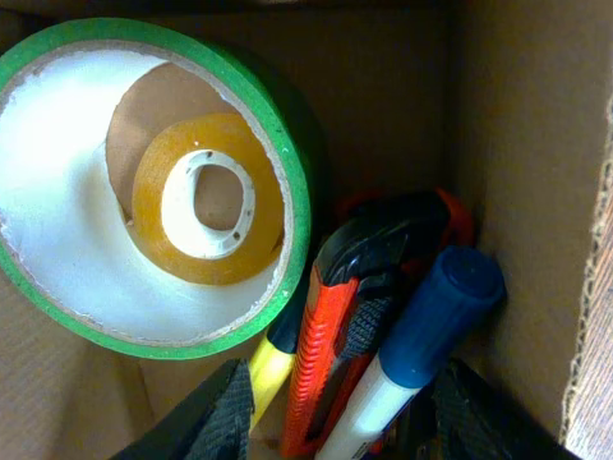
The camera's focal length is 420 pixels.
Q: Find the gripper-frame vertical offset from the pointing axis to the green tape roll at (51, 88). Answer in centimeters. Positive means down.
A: -5.8
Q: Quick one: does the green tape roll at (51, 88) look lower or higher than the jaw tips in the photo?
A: higher
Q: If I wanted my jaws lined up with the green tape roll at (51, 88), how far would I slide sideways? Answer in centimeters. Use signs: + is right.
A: -8.2
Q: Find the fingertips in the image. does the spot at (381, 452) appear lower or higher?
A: lower
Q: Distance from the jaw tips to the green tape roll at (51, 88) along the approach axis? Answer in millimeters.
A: 48
